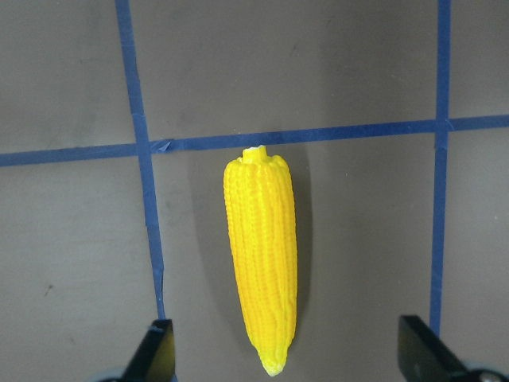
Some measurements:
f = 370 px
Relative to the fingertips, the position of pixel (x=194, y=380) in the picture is lower.
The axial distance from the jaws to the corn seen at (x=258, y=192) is 10.0 centimeters.
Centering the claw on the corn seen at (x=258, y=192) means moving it 1.1 centimeters to the left and 4.7 centimeters up.
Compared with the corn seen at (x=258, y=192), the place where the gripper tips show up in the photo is lower.
